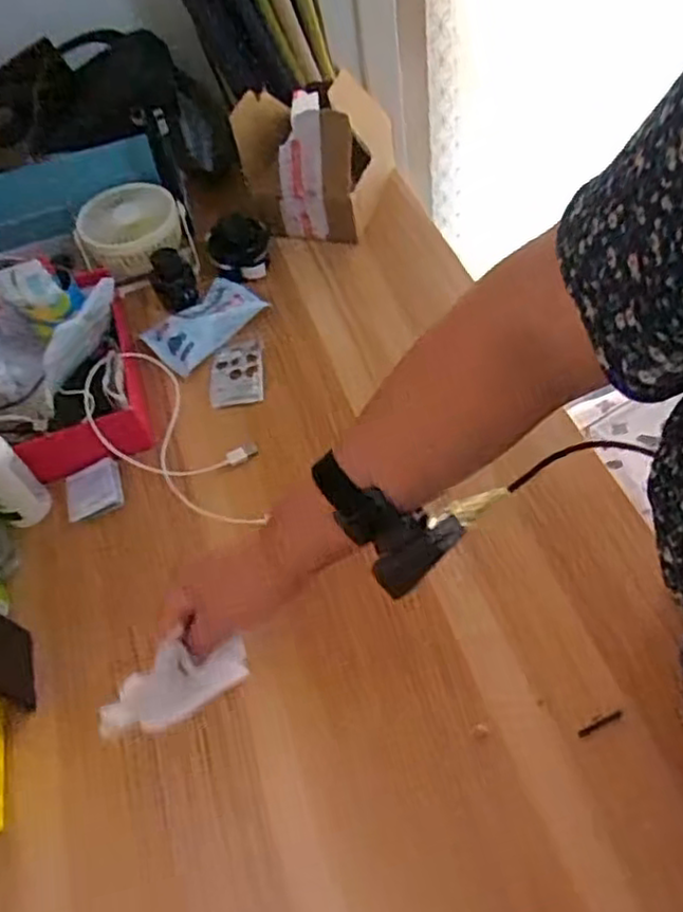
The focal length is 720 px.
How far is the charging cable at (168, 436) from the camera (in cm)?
68.4
